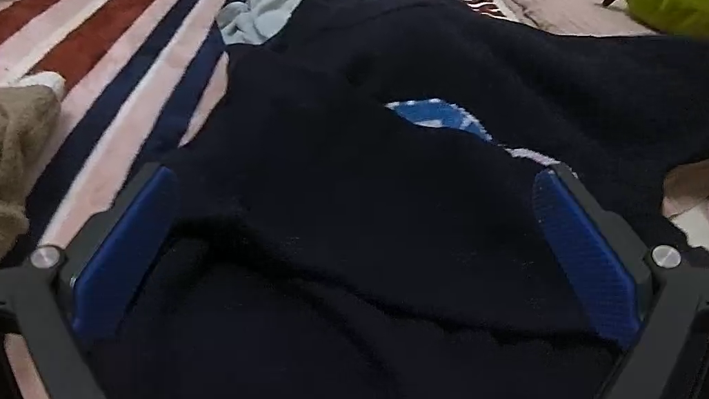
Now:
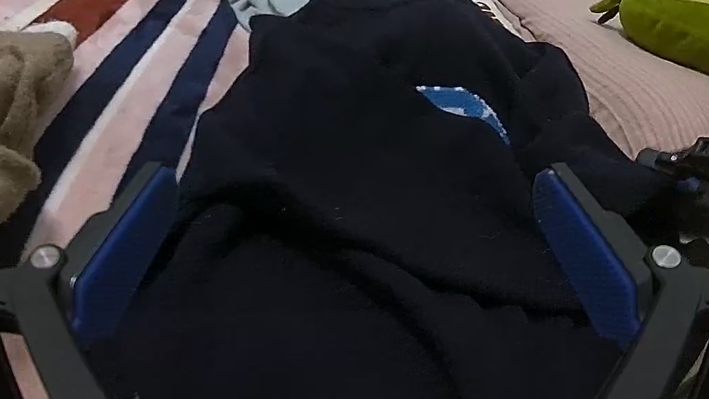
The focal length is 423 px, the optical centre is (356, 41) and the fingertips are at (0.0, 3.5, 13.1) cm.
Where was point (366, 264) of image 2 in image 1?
[324, 293]
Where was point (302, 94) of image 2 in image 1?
[270, 124]
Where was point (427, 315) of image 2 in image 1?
[384, 342]
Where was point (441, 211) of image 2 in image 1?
[411, 232]
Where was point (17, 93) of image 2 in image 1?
[4, 148]
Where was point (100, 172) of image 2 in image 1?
[87, 211]
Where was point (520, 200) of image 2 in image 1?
[510, 207]
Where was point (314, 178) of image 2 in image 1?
[279, 209]
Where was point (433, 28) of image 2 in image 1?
[407, 41]
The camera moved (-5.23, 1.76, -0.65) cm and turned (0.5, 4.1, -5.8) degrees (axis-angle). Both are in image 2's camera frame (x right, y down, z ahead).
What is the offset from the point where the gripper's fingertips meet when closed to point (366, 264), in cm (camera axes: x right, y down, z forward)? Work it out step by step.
Match in image 1: (324, 293)
Lens distortion: too large to triangulate
Estimated depth ≈ 21.7 cm
Right of the camera ≈ 0.6 cm
Down from the camera ≈ 12.6 cm
From the fingertips = (right, down, depth) - fingertips = (0.6, 12.6, 21.7) - (0.0, 3.5, 13.1) = (0.6, 9.1, 8.6) cm
Would closing now pinch that exact spot? no
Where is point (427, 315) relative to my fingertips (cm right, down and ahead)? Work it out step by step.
Match in image 1: (384, 342)
Lens distortion: too large to triangulate
Estimated depth ≈ 19.4 cm
Right of the camera ≈ 3.9 cm
Down from the camera ≈ 14.9 cm
From the fingertips = (right, down, depth) - fingertips = (3.9, 14.9, 19.4) - (0.0, 3.5, 13.1) = (3.9, 11.4, 6.3) cm
Would closing now pinch that exact spot? no
